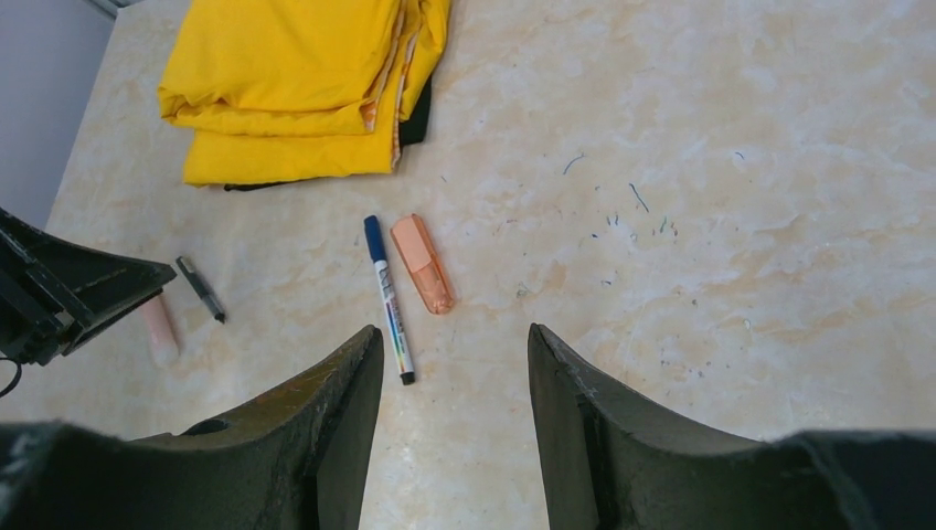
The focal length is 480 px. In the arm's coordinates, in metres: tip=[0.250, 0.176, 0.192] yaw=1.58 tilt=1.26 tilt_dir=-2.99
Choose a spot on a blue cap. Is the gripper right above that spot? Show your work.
Blue cap: pixel (372, 225)
Spot straight below the gripper: (574, 392)
Gap right in the picture ≈ -0.150 m
Gap up in the picture ≈ 0.138 m
Picture right, in the arm's axes = (cos(yaw), sin(yaw)) = (cos(1.58), sin(1.58)) = (-0.009, 1.000)
Picture up, in the arm's axes = (-sin(yaw), cos(yaw)) = (-1.000, -0.009)
Move = gap right × picture right + gap up × picture up = -0.150 × (-0.009, 1.000) + 0.138 × (-1.000, -0.009) = (-0.137, -0.151) m
Goal = tip + move = (0.250, 0.176) + (-0.137, -0.151) = (0.113, 0.025) m
Distance to move = √((-0.137)² + (-0.151)²) = 0.204 m
Lined up (within 0.02 m)? 0.204 ≥ 0.02, so no
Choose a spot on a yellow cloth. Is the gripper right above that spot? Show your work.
Yellow cloth: pixel (294, 77)
Spot straight below the gripper: (574, 392)
Gap right in the picture ≈ -0.222 m
Gap up in the picture ≈ 0.287 m
Picture right, in the arm's axes = (cos(yaw), sin(yaw)) = (cos(1.58), sin(1.58)) = (-0.009, 1.000)
Picture up, in the arm's axes = (-sin(yaw), cos(yaw)) = (-1.000, -0.009)
Move = gap right × picture right + gap up × picture up = -0.222 × (-0.009, 1.000) + 0.287 × (-1.000, -0.009) = (-0.285, -0.225) m
Goal = tip + move = (0.250, 0.176) + (-0.285, -0.225) = (-0.035, -0.049) m
Distance to move = √((-0.285)² + (-0.225)²) = 0.363 m
Lined up (within 0.02 m)? 0.363 ≥ 0.02, so no
